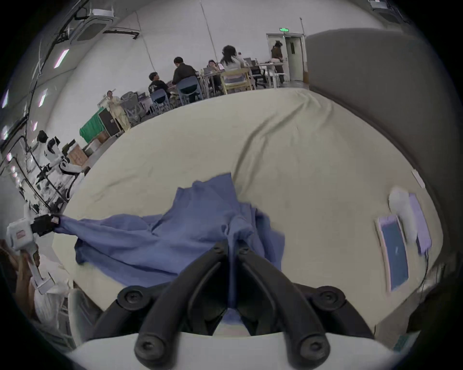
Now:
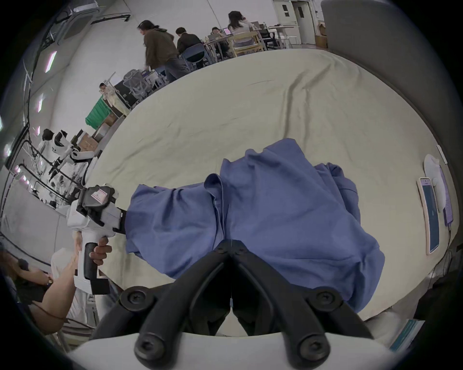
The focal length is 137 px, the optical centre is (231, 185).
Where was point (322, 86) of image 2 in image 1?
[285, 131]
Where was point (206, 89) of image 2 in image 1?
[183, 130]
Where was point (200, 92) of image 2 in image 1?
[178, 133]
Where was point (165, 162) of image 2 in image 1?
[136, 198]
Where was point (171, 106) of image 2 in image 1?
[153, 142]
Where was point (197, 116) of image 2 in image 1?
[169, 159]
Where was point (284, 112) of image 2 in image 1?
[238, 162]
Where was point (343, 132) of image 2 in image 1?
[289, 180]
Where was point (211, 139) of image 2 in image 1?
[173, 184]
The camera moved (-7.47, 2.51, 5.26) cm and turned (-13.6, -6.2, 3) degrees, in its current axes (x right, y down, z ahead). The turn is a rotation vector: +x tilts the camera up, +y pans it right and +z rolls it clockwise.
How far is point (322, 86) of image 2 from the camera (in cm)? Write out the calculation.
In image 1: (285, 131)
Lens distortion: too large to triangulate
Estimated depth ≈ 29.3 cm
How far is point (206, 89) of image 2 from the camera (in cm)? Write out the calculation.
In image 1: (183, 130)
Lens distortion: too large to triangulate
Estimated depth ≈ 50.7 cm
